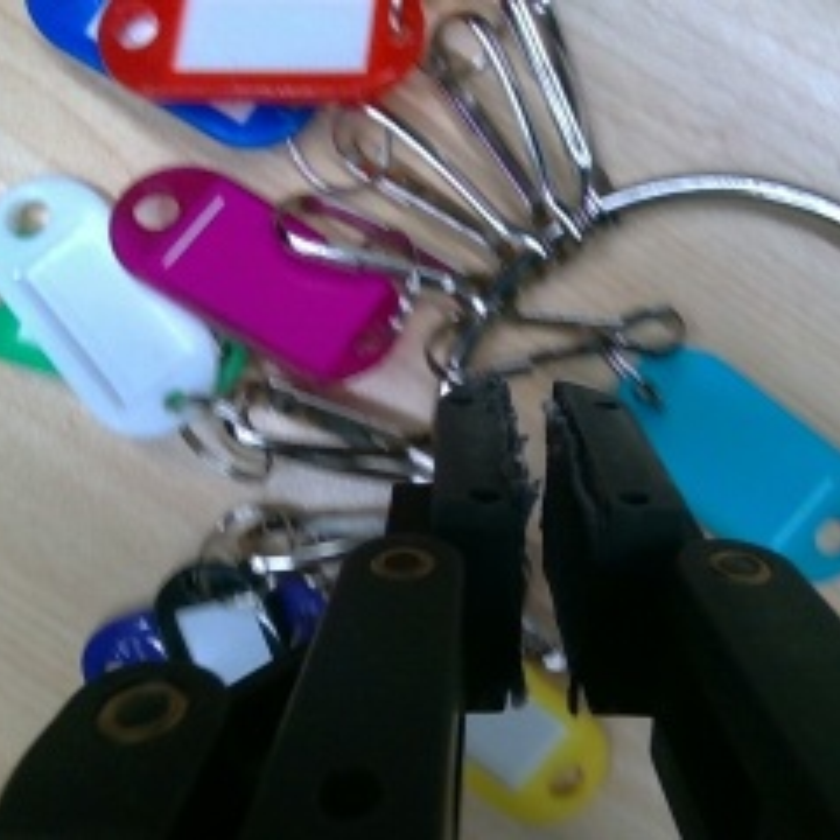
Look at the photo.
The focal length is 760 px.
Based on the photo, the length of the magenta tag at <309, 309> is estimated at two inches.
